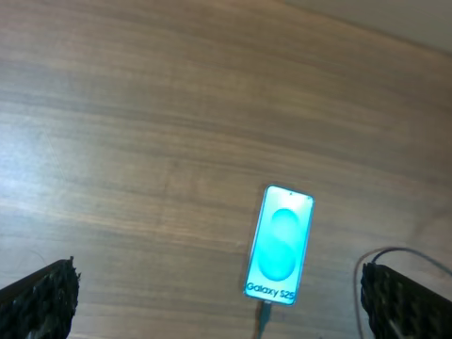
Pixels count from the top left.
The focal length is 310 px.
### How far is the phone displaced sideways from the gripper fingers?
right by 69 mm

### If the hand keeps moving straight where it points, how far until the fingertips are level with the phone?
242 mm

